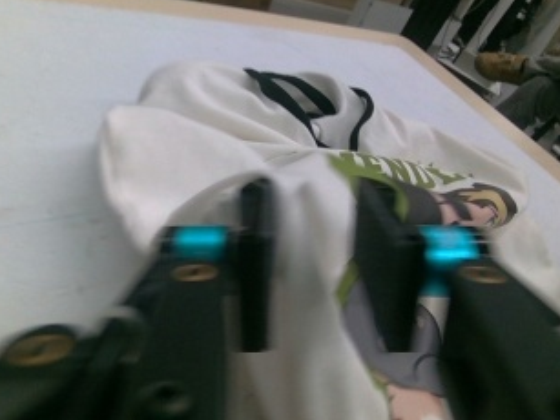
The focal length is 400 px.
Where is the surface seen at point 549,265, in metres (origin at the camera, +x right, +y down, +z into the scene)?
(0.189, 0.039, 0.276)

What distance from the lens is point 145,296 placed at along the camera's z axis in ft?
0.220

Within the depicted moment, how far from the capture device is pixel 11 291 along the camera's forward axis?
14.2cm

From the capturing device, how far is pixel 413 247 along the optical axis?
3.17 inches

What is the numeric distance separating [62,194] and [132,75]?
11.5cm

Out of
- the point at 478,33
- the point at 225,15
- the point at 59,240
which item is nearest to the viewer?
the point at 59,240

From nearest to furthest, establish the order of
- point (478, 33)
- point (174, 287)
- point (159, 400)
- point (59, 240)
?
point (159, 400) < point (174, 287) < point (59, 240) < point (478, 33)

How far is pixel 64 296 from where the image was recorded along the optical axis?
0.147 m

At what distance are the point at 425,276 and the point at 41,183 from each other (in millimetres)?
169

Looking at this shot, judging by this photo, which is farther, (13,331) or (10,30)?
(10,30)

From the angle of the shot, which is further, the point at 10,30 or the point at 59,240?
the point at 10,30

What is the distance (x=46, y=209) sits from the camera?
0.556 ft

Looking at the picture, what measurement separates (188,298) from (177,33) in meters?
0.309

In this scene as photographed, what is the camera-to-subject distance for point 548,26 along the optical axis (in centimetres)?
288.6

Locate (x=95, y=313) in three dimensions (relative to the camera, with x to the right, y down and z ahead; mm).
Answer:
(-69, 38, 147)

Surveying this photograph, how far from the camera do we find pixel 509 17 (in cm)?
276.2

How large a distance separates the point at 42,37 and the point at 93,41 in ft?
0.101

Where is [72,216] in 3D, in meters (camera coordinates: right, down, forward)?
(-0.090, 0.003, 0.171)

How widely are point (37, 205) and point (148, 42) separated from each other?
0.177 meters

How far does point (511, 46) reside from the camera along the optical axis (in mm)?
2933

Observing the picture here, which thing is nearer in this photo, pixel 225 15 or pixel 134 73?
pixel 134 73

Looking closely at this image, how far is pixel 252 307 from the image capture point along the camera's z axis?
0.277ft

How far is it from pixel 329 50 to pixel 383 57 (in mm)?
89
